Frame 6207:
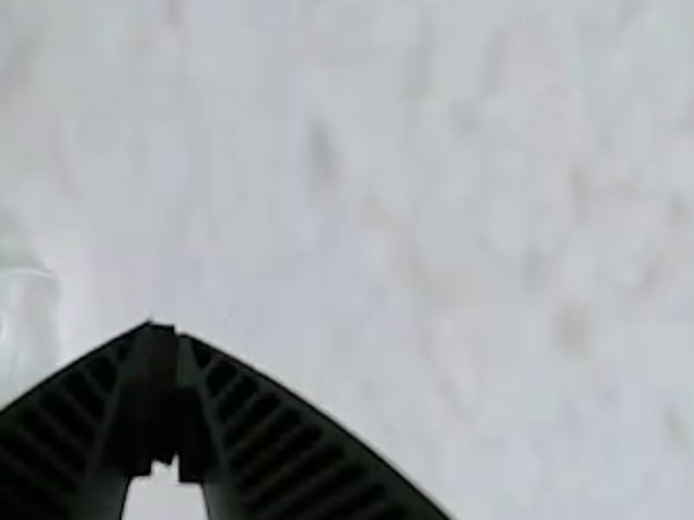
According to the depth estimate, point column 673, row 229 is 21.0cm from the camera.
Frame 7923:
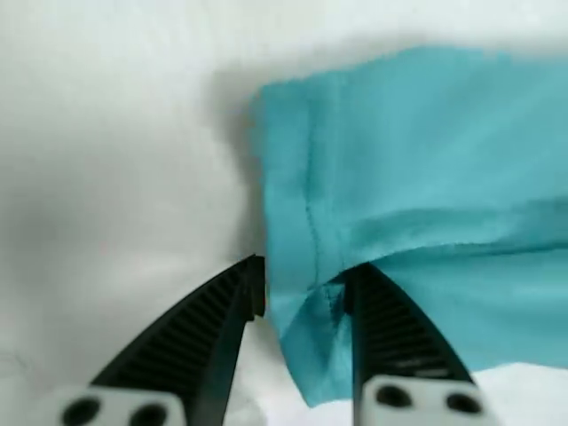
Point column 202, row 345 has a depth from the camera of 9.2cm.
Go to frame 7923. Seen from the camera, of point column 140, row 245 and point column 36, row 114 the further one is point column 140, row 245.
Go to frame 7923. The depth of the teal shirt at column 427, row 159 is 11.6cm.
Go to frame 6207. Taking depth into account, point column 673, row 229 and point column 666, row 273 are 1.0cm apart.
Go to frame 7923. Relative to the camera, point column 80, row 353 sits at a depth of 15.0cm.
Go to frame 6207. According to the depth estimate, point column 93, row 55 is 18.2cm from the camera.
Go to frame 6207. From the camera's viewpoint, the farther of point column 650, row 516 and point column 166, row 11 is point column 650, row 516.
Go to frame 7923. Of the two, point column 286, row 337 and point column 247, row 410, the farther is point column 247, row 410.
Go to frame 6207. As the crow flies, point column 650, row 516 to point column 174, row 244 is 12.2cm.
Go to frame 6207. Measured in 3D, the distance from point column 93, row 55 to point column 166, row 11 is 1.7cm.
